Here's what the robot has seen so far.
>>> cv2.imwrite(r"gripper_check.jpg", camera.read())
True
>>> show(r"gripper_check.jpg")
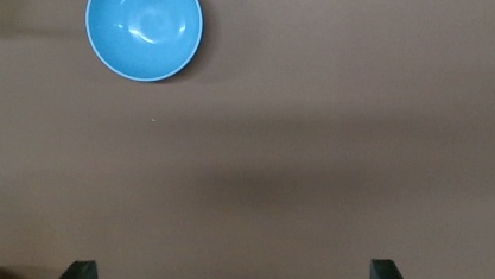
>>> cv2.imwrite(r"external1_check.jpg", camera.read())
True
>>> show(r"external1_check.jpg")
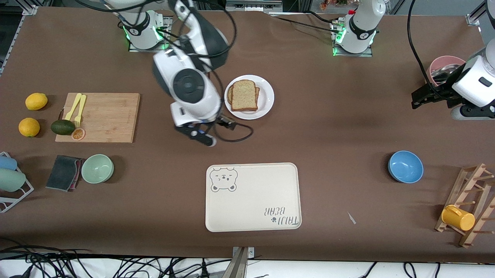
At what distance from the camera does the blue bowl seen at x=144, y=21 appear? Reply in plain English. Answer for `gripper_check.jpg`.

The depth is 559 millimetres.

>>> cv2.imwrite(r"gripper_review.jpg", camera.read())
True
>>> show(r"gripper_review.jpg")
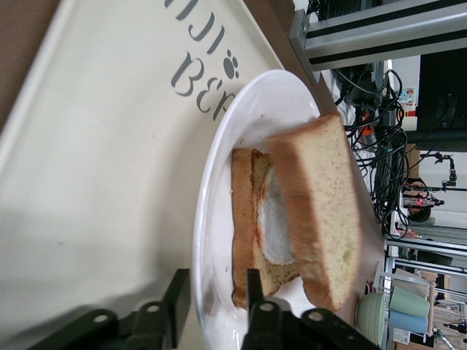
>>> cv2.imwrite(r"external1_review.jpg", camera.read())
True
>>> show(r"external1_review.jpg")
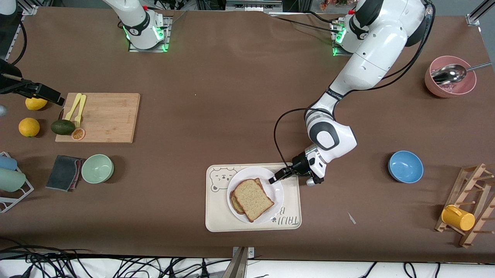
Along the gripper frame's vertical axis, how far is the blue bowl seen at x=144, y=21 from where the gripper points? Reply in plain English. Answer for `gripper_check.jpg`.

Approximately 117 millimetres up.

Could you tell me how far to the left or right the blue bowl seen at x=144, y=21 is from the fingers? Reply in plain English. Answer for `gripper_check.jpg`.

Probably 138 millimetres left.

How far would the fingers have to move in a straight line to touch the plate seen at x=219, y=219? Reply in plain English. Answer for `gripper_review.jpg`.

Approximately 44 millimetres.

